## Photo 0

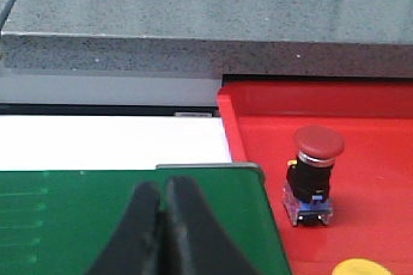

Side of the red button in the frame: right.
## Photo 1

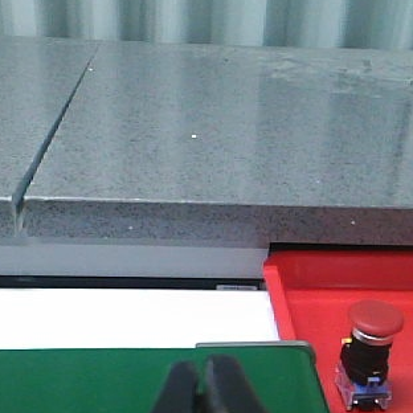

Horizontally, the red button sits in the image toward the right.
